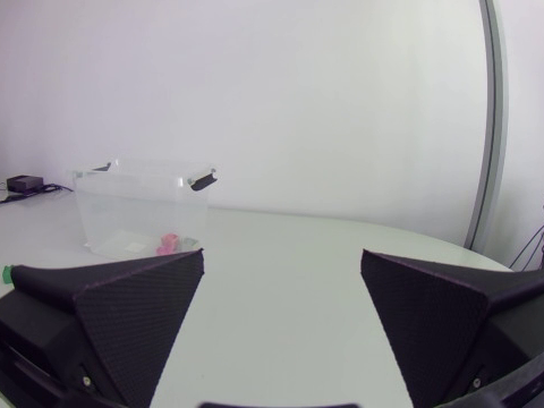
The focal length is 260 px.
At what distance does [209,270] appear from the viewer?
0.454 meters

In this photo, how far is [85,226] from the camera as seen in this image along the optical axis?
42.1 cm

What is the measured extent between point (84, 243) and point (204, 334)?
1.302ft

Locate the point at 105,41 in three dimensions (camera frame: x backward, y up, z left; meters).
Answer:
(-0.690, 0.610, 0.654)

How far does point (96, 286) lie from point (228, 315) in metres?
0.326

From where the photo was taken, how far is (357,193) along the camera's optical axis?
2.596 ft

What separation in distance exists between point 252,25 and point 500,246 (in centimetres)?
131.4

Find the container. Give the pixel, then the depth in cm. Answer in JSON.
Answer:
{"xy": [115, 210], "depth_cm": 39.6}

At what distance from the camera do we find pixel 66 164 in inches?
33.15

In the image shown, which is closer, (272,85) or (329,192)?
(272,85)

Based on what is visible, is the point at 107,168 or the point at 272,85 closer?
the point at 107,168

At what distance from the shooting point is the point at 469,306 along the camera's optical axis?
42mm

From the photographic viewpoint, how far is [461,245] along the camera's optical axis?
818 millimetres

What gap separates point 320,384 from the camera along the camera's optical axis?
229mm

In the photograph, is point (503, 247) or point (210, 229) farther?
point (503, 247)

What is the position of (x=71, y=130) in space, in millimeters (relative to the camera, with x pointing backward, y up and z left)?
(-799, 286, 835)

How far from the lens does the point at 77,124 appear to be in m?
0.789

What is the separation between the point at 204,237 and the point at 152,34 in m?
0.718
